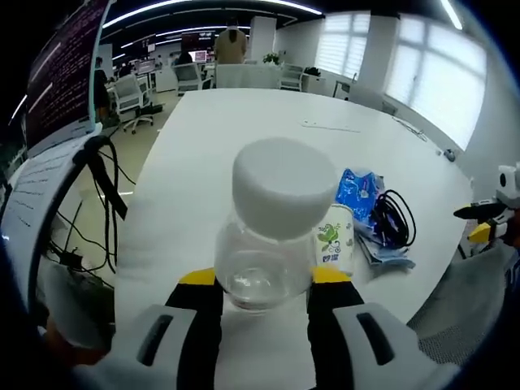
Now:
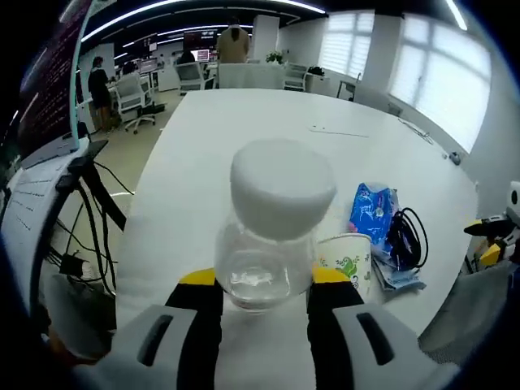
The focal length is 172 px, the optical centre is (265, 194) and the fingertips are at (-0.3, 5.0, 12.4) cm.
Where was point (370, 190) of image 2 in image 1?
[355, 175]
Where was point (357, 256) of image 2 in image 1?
[339, 223]
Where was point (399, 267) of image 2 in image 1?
[385, 243]
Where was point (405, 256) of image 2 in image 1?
[391, 234]
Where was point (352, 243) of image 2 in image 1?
[334, 213]
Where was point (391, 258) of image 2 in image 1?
[376, 234]
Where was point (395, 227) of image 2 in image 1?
[380, 208]
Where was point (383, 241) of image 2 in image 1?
[367, 219]
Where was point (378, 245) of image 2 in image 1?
[362, 222]
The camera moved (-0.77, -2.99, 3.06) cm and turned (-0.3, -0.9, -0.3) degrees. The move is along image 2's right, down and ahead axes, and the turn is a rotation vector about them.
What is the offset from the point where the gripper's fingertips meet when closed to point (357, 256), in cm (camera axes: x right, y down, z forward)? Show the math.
Match in image 1: (339, 223)
Lens distortion: too large to triangulate
Estimated depth ≈ 14.9 cm
Right of the camera ≈ 9.5 cm
Down from the camera ≈ 6.4 cm
From the fingertips = (right, down, depth) − fingertips = (9.5, 6.4, 14.9) − (-0.3, 5.0, 12.4) = (9.8, 1.4, 2.5) cm
Between the fingers? no
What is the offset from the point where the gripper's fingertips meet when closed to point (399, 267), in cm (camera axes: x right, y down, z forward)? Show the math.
Match in image 1: (385, 243)
Lens distortion: too large to triangulate
Estimated depth ≈ 17.2 cm
Right of the camera ≈ 19.2 cm
Down from the camera ≈ 10.5 cm
From the fingertips = (right, down, depth) − fingertips = (19.2, 10.5, 17.2) − (-0.3, 5.0, 12.4) = (19.5, 5.5, 4.8) cm
Between the fingers? no
